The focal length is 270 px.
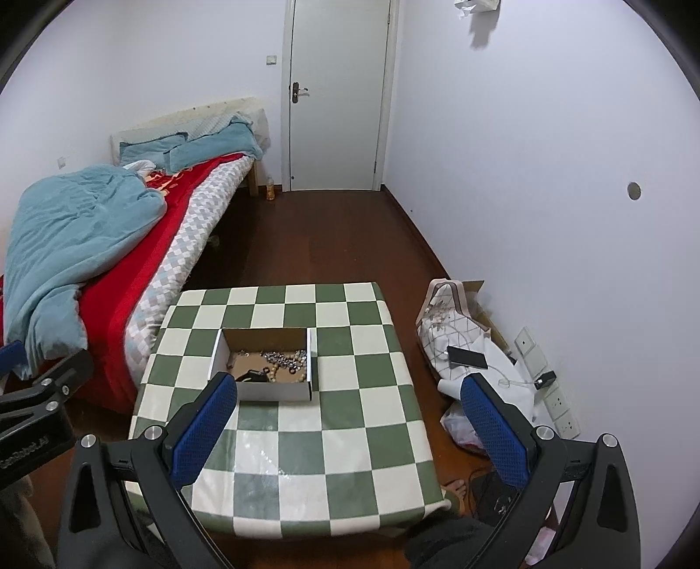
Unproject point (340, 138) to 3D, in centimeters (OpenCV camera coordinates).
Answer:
(-7.2, -140.9, 210.0)

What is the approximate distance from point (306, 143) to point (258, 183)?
1.899ft

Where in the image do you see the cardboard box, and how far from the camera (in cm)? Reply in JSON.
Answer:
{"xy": [274, 391], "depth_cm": 43.6}

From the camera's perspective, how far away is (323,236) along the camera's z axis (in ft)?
5.851

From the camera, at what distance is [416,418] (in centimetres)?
45.3

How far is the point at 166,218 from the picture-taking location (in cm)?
88.4

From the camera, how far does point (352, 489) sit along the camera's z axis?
0.349 meters

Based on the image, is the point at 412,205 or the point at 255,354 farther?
the point at 412,205

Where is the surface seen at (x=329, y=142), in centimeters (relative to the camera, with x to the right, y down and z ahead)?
(-16.9, -137.1, 211.5)

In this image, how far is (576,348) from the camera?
1.901 ft

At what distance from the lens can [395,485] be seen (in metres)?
0.357

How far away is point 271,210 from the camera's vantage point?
6.739 feet

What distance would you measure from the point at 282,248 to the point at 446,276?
100.0 centimetres

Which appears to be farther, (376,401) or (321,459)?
(376,401)

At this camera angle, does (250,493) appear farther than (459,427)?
No

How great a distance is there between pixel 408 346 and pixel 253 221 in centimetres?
146.1

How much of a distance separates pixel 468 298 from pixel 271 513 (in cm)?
98.5

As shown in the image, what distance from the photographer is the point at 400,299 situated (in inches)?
54.01
